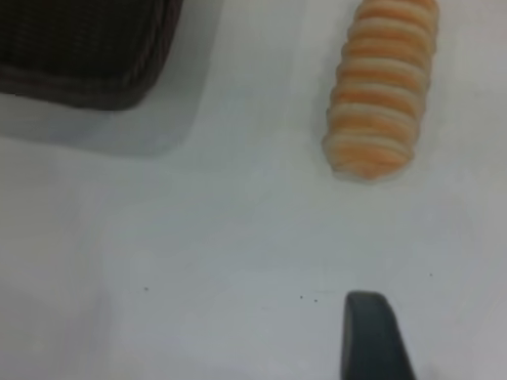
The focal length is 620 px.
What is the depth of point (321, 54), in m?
0.47
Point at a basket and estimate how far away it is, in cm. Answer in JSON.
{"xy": [56, 16], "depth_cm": 47.6}
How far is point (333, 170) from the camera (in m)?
0.44
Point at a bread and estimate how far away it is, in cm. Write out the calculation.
Position in the image: (375, 112)
Endpoints: (337, 69), (426, 91)
Size in the image = √((426 − 337)² + (91 − 69)²) = 92 px
Actual size ≈ 6.1 cm
Distance from the camera = focal length × actual size / size in the image = 620 × 6.1 / 92 = 41.1 cm
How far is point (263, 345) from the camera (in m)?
0.41
